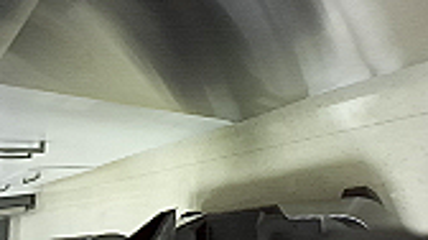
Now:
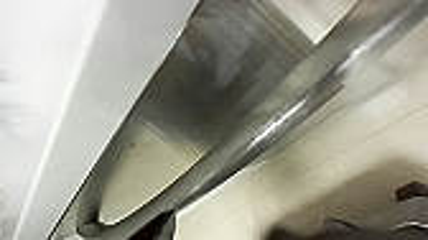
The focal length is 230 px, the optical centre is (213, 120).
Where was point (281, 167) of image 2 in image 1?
[243, 136]
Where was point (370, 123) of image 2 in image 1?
[349, 118]
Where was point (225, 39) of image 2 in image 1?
out of view
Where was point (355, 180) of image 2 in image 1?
[310, 170]
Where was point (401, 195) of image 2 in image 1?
[349, 195]
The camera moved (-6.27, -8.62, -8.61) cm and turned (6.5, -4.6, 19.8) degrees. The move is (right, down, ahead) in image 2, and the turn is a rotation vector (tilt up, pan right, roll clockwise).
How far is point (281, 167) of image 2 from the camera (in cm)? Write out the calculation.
In image 1: (243, 136)
Lens distortion: small
Without the rotation = (243, 136) rotated by (-6.5, 4.6, -19.8) degrees = (270, 148)
Parallax in y = 148 - 167 = -19 px
Pixels from centre = 148 - 120 = 28 px
Depth = (focal length * move down - pixels from centre * move ahead) / parallax = (230 * (-8.62) - 28 * (-8.61)) / (-19) = (-1982.6 - (-241.08)) / (-19) = -1741.52 / (-19) = 91.7 cm
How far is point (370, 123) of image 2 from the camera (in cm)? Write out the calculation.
In image 1: (349, 118)
Lens distortion: small
Without the rotation = (349, 118) rotated by (-6.5, 4.6, -19.8) degrees = (369, 93)
Parallax in y = 93 - 123 = -30 px
Pixels from centre = 93 - 120 = -27 px
Depth = (focal length * move down - pixels from centre * move ahead) / parallax = (230 * (-8.62) - (-27) * (-8.61)) / (-30) = (-1982.6 - 232.47) / (-30) = -2215.07 / (-30) = 73.8 cm
